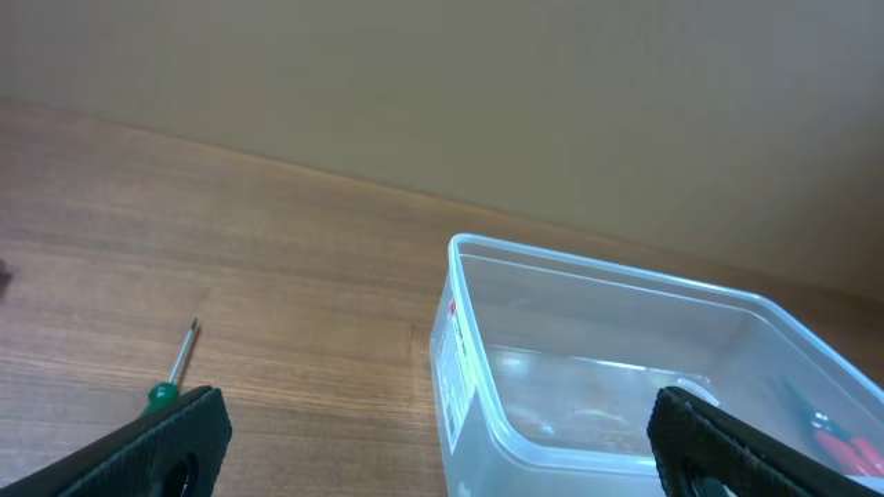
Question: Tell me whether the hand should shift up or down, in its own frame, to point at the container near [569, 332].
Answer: Down

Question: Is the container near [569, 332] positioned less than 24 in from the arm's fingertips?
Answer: Yes

